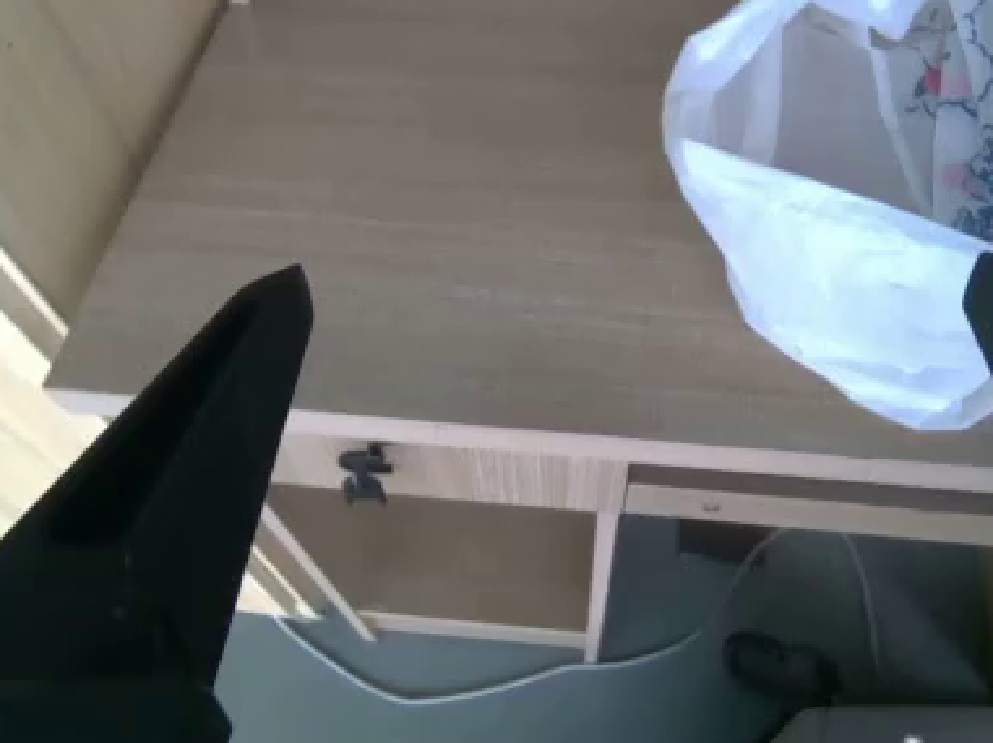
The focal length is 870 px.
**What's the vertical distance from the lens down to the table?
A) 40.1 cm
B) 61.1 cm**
A

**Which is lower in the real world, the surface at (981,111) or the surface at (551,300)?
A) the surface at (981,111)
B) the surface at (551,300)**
B

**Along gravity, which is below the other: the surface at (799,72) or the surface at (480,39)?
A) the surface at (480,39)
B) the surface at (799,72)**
A

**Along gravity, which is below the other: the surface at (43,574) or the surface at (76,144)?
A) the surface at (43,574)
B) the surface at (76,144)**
B

